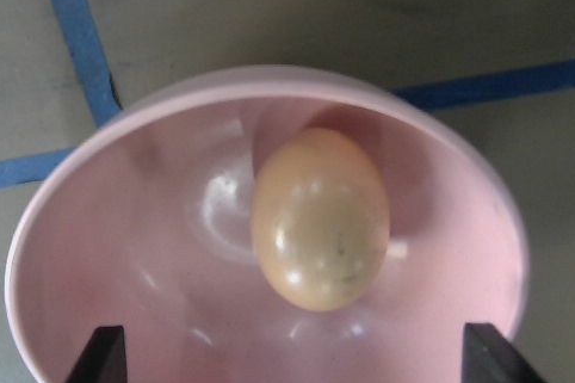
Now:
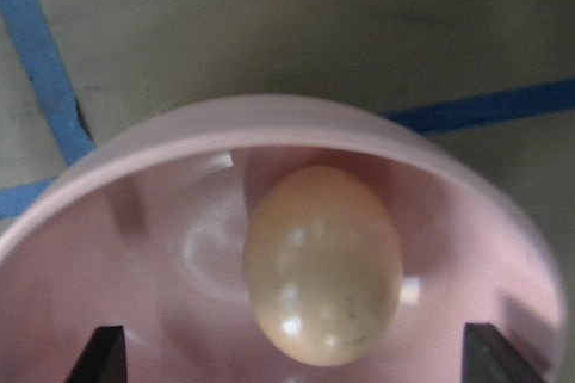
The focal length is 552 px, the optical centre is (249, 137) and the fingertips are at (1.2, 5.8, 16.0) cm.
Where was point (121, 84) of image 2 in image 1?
[149, 61]
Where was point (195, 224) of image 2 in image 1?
[210, 190]
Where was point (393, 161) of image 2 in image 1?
[381, 115]
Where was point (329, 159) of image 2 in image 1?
[326, 122]
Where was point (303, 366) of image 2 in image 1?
[301, 313]
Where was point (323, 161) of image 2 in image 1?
[321, 124]
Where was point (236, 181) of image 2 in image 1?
[246, 150]
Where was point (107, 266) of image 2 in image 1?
[131, 221]
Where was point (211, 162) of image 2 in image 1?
[224, 128]
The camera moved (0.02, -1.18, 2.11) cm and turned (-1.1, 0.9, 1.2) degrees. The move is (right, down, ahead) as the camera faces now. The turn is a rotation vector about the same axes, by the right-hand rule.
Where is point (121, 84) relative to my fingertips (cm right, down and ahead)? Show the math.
In image 1: (149, 61)
Lens distortion: small
Corrected for the turn = (149, 61) rotated by (1.1, -0.9, -1.2) degrees = (138, 52)
Shift in y = 52 - 84 = -32 px
Pixels from centre = 52 - 137 = -85 px
Depth = (focal length * move down - pixels from centre * move ahead) / shift = (552 * (-1.18) - (-85) * 2.11) / (-32) = (-651.36 - (-179.35)) / (-32) = -472.01 / (-32) = 14.8 cm
Right of the camera = (x - centre x) * depth / focal length = (121 - 249) * 14.8 / 552 = -3.4 cm
Down from the camera = (y - centre y) * depth / focal length = (84 - 137) * 14.8 / 552 = -1.4 cm
From the fingertips = (right, down, depth) - fingertips = (-3.4, -1.4, 14.8) - (1.2, 5.8, 16.0) = (-4.6, -7.2, -1.2) cm
Between the fingers? no
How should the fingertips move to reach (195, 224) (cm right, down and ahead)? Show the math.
In image 1: (210, 190)
Lens distortion: small
Corrected for the turn = (210, 190) rotated by (1.1, -0.9, -1.2) degrees = (202, 180)
Shift in y = 180 - 224 = -44 px
Pixels from centre = 180 - 137 = 43 px
Depth = (focal length * move down - pixels from centre * move ahead) / shift = (552 * (-1.18) - 43 * 2.11) / (-44) = (-651.36 - 90.73) / (-44) = -742.09 / (-44) = 16.9 cm
Right of the camera = (x - centre x) * depth / focal length = (195 - 249) * 16.9 / 552 = -1.7 cm
Down from the camera = (y - centre y) * depth / focal length = (224 - 137) * 16.9 / 552 = 2.7 cm
From the fingertips = (right, down, depth) - fingertips = (-1.7, 2.7, 16.9) - (1.2, 5.8, 16.0) = (-2.9, -3.1, 0.9) cm
Between the fingers? no
